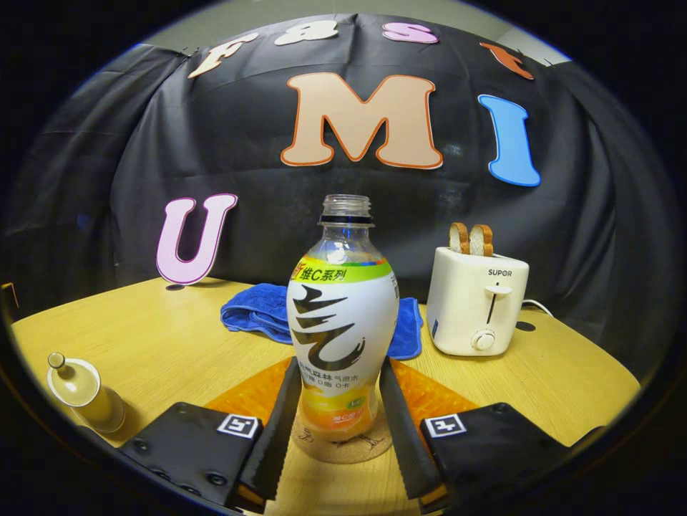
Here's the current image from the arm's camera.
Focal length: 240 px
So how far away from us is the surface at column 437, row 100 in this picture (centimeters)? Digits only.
40.9
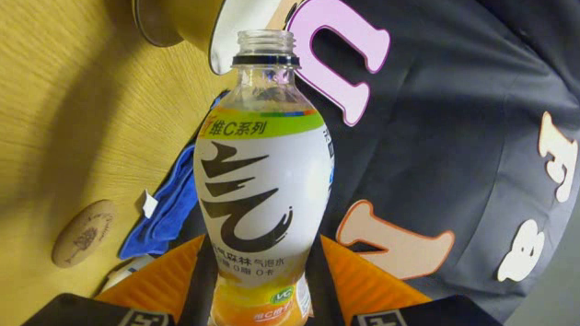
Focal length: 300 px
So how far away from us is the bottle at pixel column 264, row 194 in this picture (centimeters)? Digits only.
9.7
